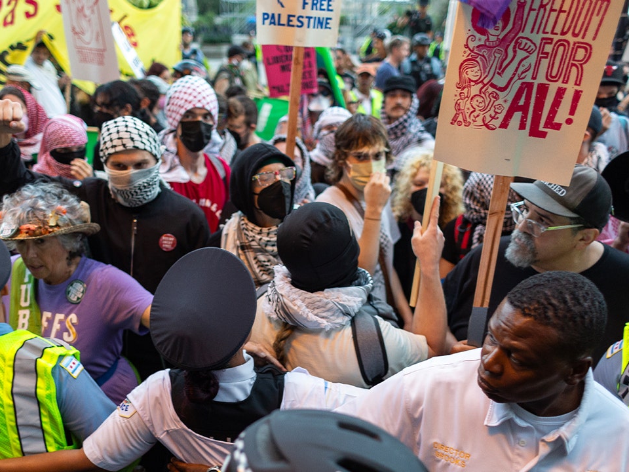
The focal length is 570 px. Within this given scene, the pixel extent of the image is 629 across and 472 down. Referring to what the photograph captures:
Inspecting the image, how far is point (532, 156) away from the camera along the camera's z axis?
2382mm

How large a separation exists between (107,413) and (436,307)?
1.43m

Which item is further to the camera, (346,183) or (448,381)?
(346,183)

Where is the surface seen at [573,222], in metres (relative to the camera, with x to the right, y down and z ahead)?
(1.15, -0.06, 2.61)

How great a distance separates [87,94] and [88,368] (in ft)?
20.6

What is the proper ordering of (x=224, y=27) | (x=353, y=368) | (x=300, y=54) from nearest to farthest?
(x=353, y=368)
(x=300, y=54)
(x=224, y=27)

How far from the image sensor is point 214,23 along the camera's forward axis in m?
31.8

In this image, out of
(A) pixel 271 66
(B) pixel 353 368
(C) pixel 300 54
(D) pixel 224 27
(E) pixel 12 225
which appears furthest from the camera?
(D) pixel 224 27

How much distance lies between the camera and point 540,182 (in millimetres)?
2736

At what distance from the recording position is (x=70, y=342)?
8.51 ft

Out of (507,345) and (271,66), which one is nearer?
(507,345)

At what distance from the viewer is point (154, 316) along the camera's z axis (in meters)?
1.76

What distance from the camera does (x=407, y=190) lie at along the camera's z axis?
13.9 ft

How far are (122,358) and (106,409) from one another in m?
0.70

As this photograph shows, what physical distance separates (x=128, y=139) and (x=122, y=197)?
1.10 feet

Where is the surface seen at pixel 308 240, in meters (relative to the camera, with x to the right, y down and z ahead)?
(-0.02, 0.02, 2.12)

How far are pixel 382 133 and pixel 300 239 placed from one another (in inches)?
80.3

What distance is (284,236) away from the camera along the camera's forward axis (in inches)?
85.9

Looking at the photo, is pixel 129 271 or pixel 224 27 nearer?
pixel 129 271

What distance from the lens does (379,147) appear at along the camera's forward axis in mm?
3881

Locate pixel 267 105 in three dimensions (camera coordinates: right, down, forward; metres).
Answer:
(-0.70, -1.95, 8.46)

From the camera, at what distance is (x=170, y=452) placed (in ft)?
7.00

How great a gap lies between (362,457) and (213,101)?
13.0ft
